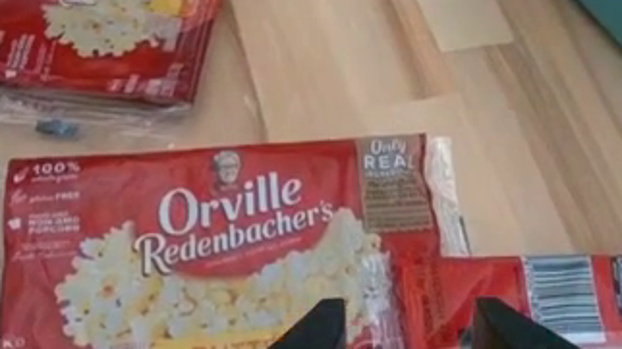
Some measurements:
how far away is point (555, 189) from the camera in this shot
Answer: 10.7 inches, roughly.
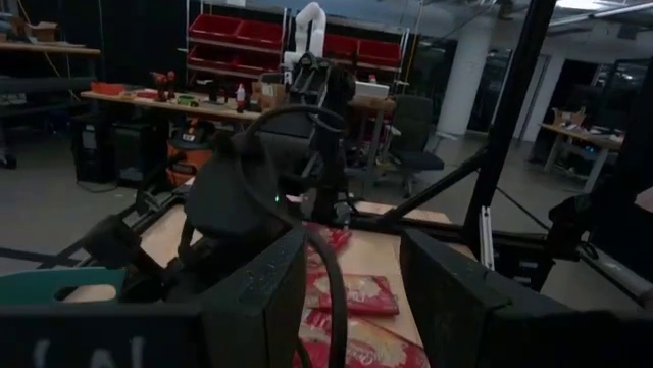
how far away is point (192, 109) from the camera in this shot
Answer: 110.4 inches, roughly.
